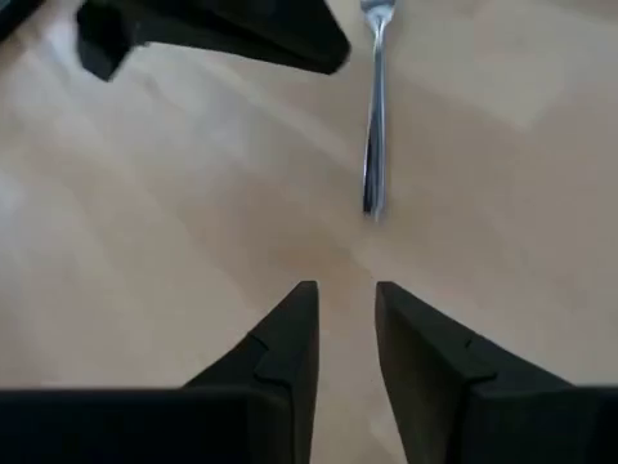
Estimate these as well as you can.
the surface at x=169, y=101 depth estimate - 29.6 centimetres.
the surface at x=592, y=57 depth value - 19.4 centimetres.
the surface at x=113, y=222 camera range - 26.3 centimetres.
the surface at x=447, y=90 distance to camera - 21.5 centimetres.
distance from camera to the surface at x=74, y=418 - 3.5 centimetres.
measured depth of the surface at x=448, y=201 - 19.0 centimetres.
